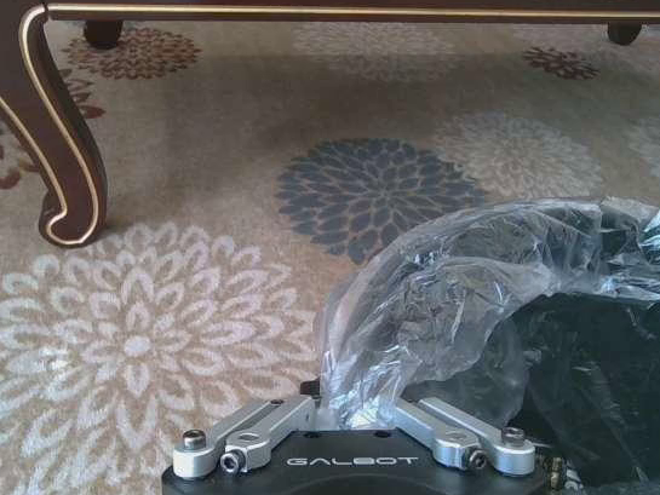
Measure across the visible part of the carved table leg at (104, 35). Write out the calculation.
Actual size ≈ 8.2 cm
Edges: (84, 35), (120, 35)
Size in the image = 120 - 84 = 36 px
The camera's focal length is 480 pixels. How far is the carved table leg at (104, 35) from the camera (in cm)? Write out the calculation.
Distance from the camera = focal length × actual size / size in the image = 480 × 8.2 / 36 = 109.3 cm
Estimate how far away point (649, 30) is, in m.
1.607
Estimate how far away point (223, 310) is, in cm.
62.9
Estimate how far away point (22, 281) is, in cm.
62.9
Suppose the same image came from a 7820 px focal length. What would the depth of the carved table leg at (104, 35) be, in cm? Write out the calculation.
Distance from the camera = focal length × actual size / size in the image = 7820 × 8.2 / 36 = 1781.2 cm
